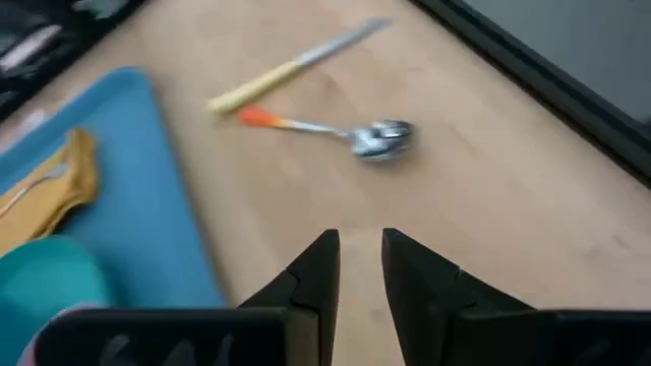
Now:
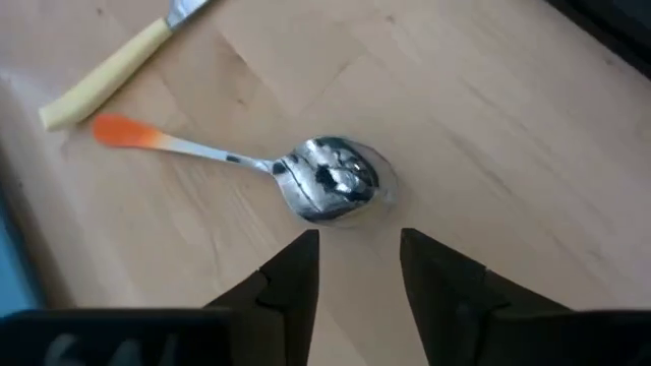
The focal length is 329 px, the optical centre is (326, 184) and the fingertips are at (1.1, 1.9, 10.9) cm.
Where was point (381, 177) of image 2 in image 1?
[411, 137]
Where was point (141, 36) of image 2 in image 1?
[278, 69]
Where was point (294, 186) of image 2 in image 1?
[360, 141]
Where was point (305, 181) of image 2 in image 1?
[367, 138]
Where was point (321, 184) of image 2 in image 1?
[377, 138]
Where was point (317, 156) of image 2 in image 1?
[377, 125]
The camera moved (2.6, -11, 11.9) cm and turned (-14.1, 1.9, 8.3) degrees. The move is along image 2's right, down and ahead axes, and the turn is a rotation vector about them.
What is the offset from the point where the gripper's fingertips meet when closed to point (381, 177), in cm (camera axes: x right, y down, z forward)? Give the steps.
Match in image 1: (411, 137)
Lens distortion: small
Corrected for the turn = (411, 137) rotated by (14.1, -1.9, -8.3) degrees = (391, 38)
Shift in y = 38 - 177 = -139 px
Pixels from centre = 38 - 184 = -146 px
Depth = (focal length * move down - pixels from centre * move ahead) / shift = (329 * (-11) - (-146) * 11.9) / (-139) = (-3619 - (-1737.4)) / (-139) = -1881.6 / (-139) = 13.5 cm
Right of the camera = (x - centre x) * depth / focal length = (381 - 326) * 13.5 / 329 = 2.3 cm
Down from the camera = (y - centre y) * depth / focal length = (177 - 184) * 13.5 / 329 = -0.3 cm
Offset = (right, down, depth) - fingertips = (2.3, -0.3, 13.5) - (1.1, 1.9, 10.9) = (1.2, -2.2, 2.6) cm
Would closing now pinch that exact spot? no
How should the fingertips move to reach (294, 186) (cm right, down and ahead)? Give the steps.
Match in image 1: (360, 141)
Lens distortion: small
Corrected for the turn = (360, 141) rotated by (14.1, -1.9, -8.3) degrees = (338, 51)
Shift in y = 51 - 186 = -135 px
Pixels from centre = 51 - 184 = -133 px
Depth = (focal length * move down - pixels from centre * move ahead) / shift = (329 * (-11) - (-133) * 11.9) / (-135) = (-3619 - (-1582.7)) / (-135) = -2036.3 / (-135) = 15.1 cm
Right of the camera = (x - centre x) * depth / focal length = (294 - 326) * 15.1 / 329 = -1.5 cm
Down from the camera = (y - centre y) * depth / focal length = (186 - 184) * 15.1 / 329 = 0.1 cm
Offset = (right, down, depth) - fingertips = (-1.5, 0.1, 15.1) - (1.1, 1.9, 10.9) = (-2.6, -1.8, 4.2) cm
Would closing now pinch that exact spot? no
